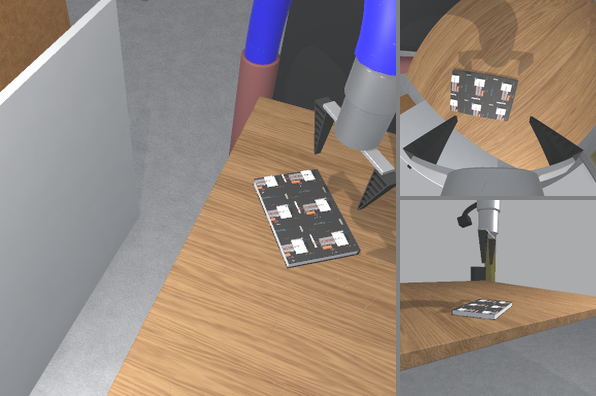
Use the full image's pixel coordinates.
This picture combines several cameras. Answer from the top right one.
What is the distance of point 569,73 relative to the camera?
0.244 m

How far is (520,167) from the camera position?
1.278 ft

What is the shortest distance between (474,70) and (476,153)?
0.736 m

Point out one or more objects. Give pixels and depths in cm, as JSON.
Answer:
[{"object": "book", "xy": [482, 94], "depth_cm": 24.5}]

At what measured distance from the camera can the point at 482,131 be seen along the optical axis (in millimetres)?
301

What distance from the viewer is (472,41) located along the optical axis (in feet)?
0.698

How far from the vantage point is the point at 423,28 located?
11.37 inches

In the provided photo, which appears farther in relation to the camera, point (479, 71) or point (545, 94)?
point (545, 94)

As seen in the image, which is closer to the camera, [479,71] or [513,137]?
[479,71]

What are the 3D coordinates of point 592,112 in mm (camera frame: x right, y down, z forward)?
(510, 74, 302)

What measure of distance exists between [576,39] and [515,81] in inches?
12.04

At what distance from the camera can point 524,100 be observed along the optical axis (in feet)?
0.884

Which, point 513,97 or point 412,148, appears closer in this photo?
point 412,148

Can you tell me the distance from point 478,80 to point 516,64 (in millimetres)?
110

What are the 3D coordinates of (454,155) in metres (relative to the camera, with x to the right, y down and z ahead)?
(-0.301, 0.413, 0.511)

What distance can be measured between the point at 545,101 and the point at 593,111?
0.363 m

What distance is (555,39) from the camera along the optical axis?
21.0 centimetres

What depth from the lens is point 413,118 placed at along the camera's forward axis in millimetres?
424
